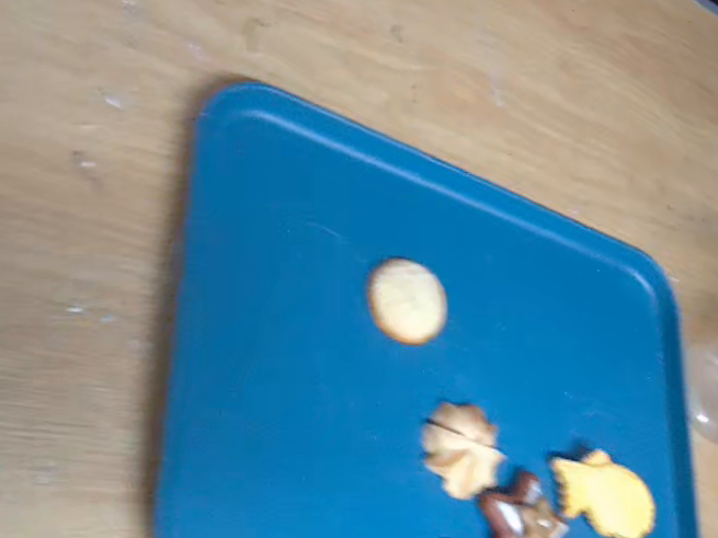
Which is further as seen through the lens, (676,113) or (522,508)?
(676,113)

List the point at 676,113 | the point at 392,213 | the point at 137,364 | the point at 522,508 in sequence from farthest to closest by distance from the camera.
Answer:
the point at 676,113 → the point at 392,213 → the point at 522,508 → the point at 137,364

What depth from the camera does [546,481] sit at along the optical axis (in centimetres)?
37.0

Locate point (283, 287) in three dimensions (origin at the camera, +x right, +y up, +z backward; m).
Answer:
(-0.032, -0.010, -0.328)

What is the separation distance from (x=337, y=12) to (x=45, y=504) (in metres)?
0.276

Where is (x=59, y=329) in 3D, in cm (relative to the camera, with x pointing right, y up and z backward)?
(-10.9, -2.3, -27.4)

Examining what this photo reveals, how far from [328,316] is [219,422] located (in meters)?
0.073

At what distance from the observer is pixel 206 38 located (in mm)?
361

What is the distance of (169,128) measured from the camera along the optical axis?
332 mm

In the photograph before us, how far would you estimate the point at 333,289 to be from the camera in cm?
34.2

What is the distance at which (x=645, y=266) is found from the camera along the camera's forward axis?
46.6cm

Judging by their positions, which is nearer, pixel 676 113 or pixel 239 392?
pixel 239 392

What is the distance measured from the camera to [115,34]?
33.5cm

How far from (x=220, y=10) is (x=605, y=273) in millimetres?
257

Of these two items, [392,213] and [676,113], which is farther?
[676,113]

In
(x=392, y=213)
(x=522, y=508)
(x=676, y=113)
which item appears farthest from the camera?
(x=676, y=113)

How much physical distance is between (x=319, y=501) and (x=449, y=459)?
6.8 cm

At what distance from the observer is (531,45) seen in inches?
19.60

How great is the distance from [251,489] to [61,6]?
0.657 ft

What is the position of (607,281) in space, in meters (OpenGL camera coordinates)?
(0.152, -0.010, -0.452)

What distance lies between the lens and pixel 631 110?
1.763 ft

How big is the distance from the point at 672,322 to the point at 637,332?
0.027m

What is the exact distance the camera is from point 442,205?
0.400 metres
